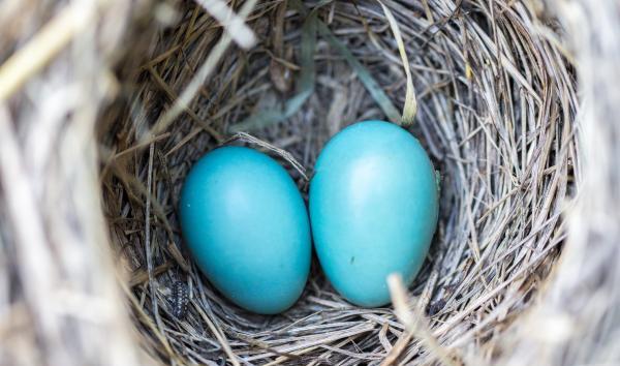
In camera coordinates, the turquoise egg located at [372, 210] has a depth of 15.3 cm.
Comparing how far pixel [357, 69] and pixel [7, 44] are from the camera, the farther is pixel [357, 69].
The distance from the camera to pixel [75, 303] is 12.6 cm.
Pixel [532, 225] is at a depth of 15.4 cm.
